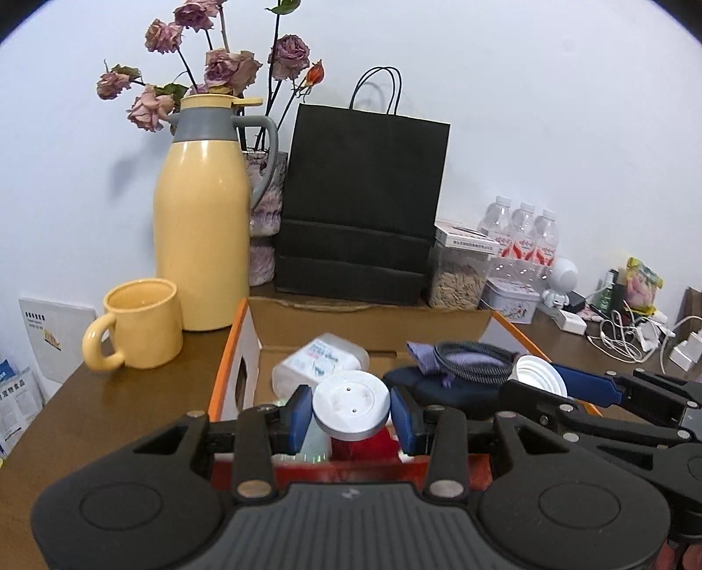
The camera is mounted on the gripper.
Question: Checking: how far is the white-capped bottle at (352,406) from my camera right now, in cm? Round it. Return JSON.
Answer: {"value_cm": 14}

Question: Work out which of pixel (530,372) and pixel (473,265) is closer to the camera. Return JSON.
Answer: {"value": "pixel (530,372)"}

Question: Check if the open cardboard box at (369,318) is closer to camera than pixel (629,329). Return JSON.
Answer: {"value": true}

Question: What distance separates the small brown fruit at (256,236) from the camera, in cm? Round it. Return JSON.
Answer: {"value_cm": null}

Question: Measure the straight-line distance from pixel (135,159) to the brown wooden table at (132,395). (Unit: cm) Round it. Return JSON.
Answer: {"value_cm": 56}

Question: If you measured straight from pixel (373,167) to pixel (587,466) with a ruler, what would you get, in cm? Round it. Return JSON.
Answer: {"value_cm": 51}

